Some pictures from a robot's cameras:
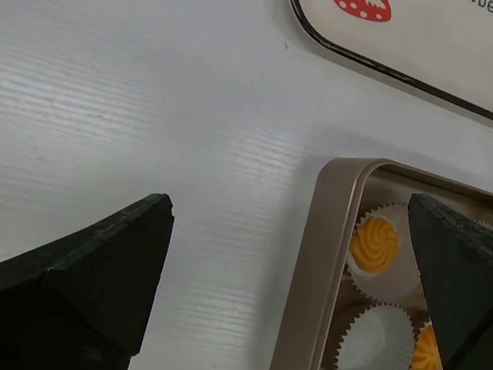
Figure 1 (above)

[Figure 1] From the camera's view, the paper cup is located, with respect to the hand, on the right.
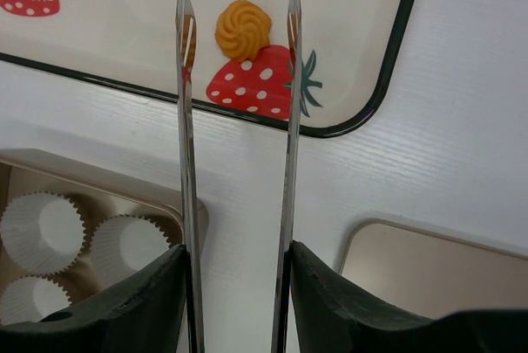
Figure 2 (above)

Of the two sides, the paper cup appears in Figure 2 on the left.
